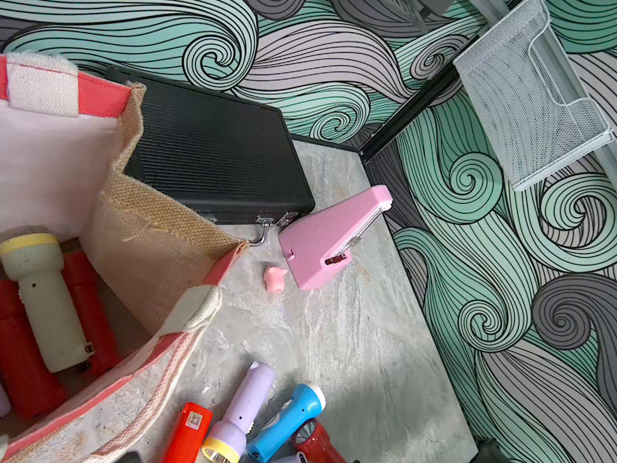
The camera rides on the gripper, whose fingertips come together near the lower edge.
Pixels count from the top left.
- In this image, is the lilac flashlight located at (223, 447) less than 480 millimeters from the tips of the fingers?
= yep
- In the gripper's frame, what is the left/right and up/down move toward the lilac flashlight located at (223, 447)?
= 99 millimeters left / 261 millimeters down
